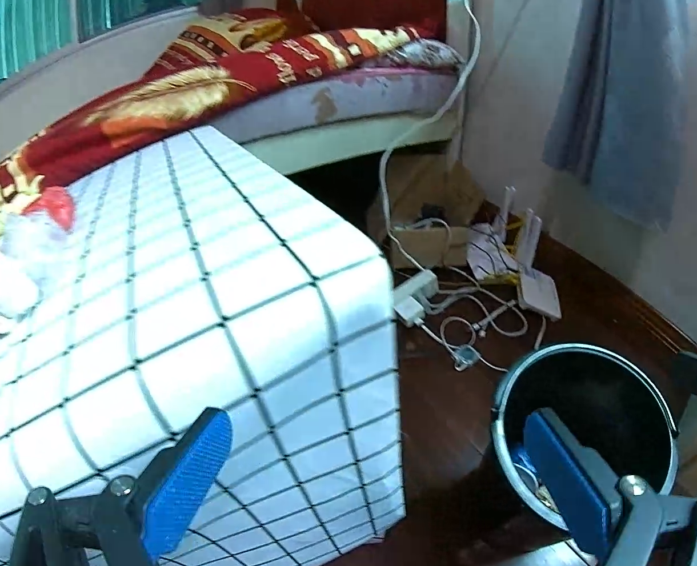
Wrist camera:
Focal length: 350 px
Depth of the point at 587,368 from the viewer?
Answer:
Looks like 36.2 centimetres.
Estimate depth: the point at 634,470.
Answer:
That's 28.8 centimetres.
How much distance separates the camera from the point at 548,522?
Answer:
I'd say 21.1 centimetres.
